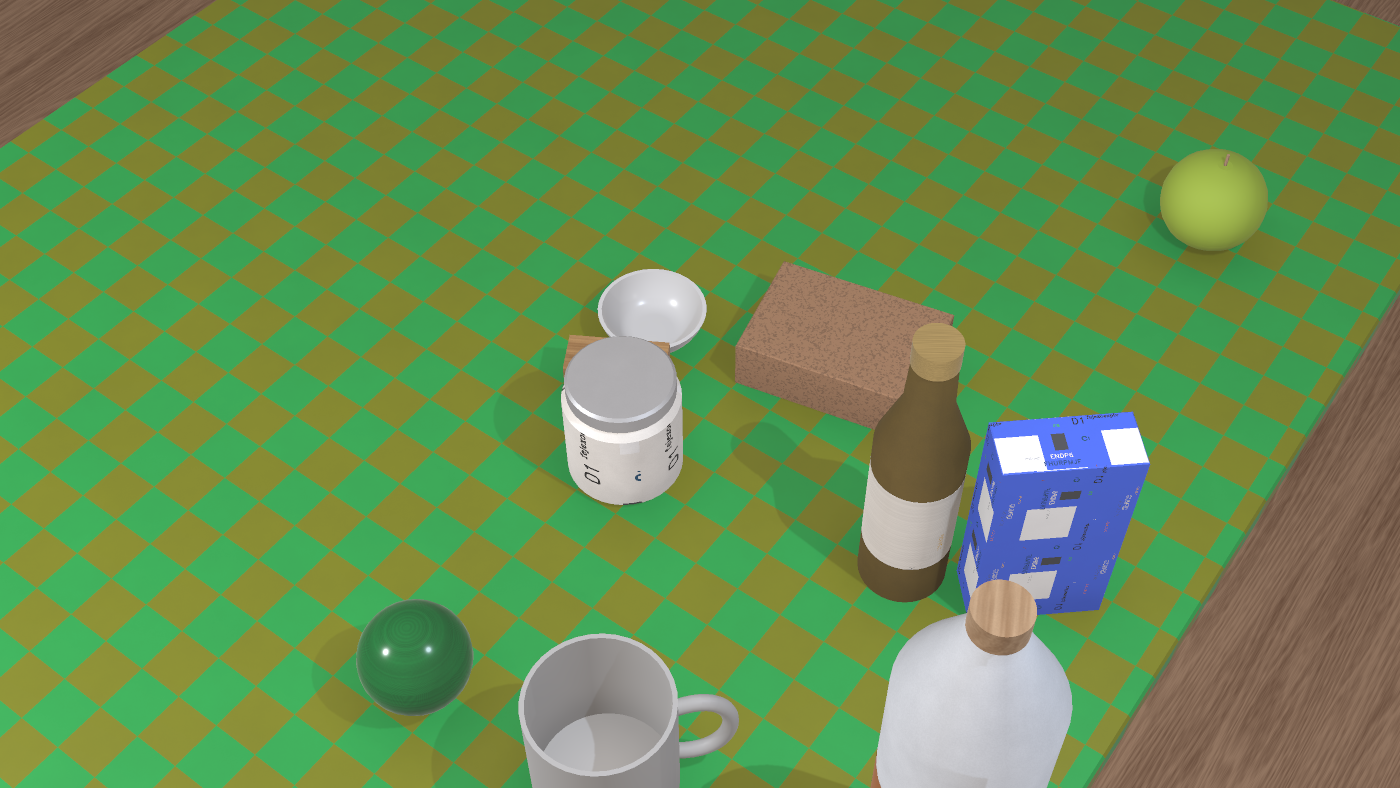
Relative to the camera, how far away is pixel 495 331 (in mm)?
1248

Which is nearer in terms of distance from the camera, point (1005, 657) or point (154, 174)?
point (1005, 657)

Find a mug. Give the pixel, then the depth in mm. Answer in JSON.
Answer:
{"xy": [610, 717], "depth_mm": 1038}

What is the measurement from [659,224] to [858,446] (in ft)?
0.88

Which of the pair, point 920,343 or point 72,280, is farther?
point 72,280

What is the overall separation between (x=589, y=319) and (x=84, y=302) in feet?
1.29

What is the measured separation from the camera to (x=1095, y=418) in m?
0.98

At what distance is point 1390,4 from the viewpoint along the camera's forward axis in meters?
2.62

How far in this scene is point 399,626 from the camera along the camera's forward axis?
1.00m

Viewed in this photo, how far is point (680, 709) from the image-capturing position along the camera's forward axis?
95.5cm

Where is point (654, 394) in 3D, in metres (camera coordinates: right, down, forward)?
(-0.030, 0.000, 1.085)

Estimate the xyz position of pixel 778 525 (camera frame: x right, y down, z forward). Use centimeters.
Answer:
(5.4, 9.1, 113.5)

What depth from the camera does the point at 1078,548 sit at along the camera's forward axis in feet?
3.38

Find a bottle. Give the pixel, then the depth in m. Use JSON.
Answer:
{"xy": [975, 700], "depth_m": 0.750}

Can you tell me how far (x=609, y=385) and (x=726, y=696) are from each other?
21.7 centimetres

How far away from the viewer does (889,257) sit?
1296 millimetres

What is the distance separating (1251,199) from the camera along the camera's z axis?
1.25 meters

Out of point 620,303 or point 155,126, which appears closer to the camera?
point 620,303

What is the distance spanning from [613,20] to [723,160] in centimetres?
20.9
